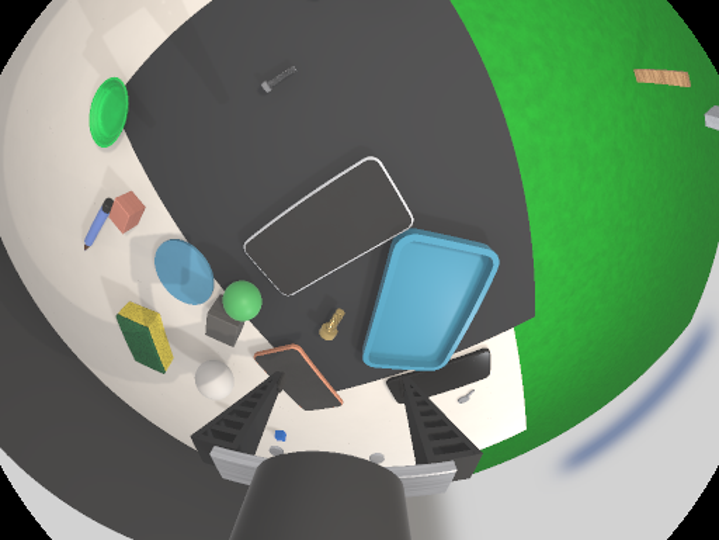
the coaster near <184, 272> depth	24.9 centimetres.
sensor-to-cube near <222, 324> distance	24.3 centimetres.
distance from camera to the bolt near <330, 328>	27.7 centimetres.
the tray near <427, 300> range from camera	27.2 centimetres.
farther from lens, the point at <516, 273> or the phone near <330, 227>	The point at <516, 273>.
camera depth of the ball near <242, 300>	22.9 centimetres.
